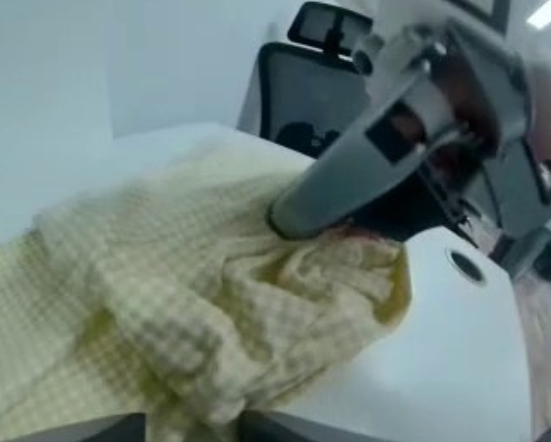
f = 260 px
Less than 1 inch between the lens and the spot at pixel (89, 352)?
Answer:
no
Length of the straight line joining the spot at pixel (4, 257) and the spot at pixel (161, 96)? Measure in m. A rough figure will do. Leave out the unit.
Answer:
0.63
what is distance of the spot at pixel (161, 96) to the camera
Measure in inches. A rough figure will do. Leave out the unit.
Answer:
25
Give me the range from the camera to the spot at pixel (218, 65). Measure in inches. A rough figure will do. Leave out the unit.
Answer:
31
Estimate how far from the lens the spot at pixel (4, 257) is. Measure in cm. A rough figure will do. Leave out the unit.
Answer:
12
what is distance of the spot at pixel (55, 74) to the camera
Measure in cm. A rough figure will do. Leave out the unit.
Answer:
25
